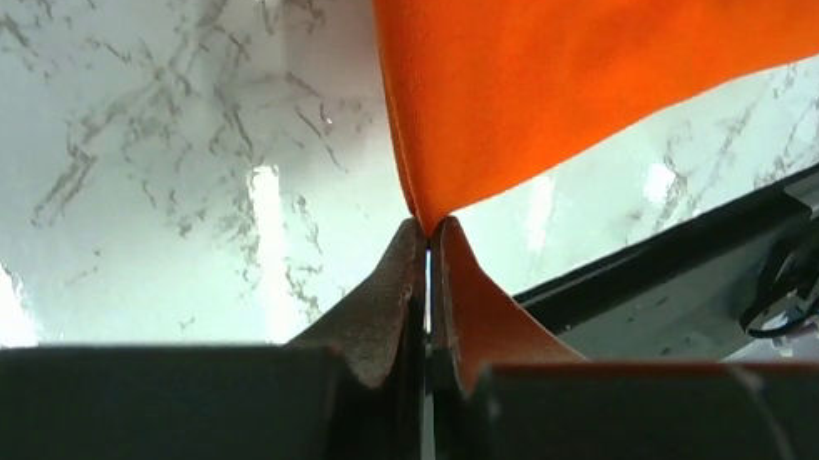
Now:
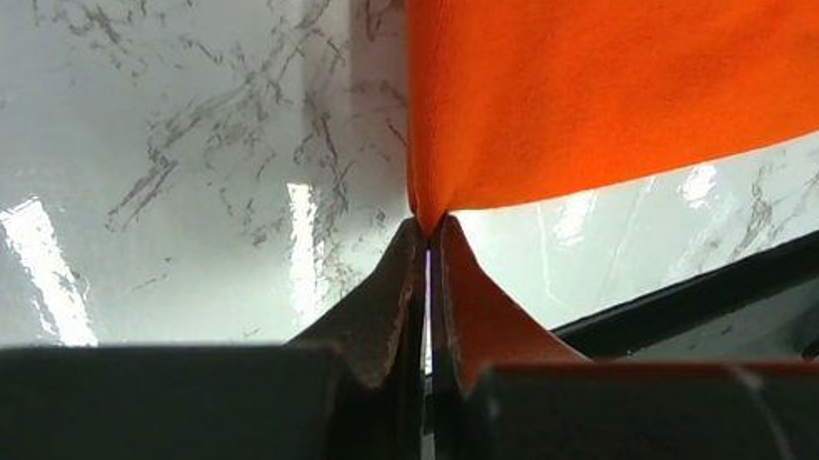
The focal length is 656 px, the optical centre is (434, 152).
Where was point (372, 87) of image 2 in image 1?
[278, 78]
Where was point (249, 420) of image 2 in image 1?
on the gripper
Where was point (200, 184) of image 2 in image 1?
[122, 177]
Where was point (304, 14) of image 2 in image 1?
[204, 12]
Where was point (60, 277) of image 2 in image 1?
out of view
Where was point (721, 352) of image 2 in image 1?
[660, 323]
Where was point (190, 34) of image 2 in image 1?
[97, 35]
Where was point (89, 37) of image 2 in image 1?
out of view
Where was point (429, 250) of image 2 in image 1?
on the gripper
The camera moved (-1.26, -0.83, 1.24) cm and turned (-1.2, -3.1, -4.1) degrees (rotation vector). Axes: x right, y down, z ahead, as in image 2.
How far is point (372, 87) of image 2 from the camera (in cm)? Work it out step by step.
Match in image 1: (278, 78)
Lens distortion: small
With the camera's turn undone = (278, 78) rotated by (1.2, 3.1, 4.1) degrees = (321, 55)
Disparity in x = 321 - 372 = -51 px
Pixels from centre = 321 - 434 = -113 px
Depth = (focal length · move right - pixels from centre · move ahead) / disparity = (656 · (-1.26) - (-113) · 1.24) / (-51) = (-826.56 - (-140.12)) / (-51) = -686.44 / (-51) = 13.5 cm
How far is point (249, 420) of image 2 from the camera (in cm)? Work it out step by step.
Match in image 1: it moves with the camera, so can't triangulate
Estimated depth ≈ 3.1 cm
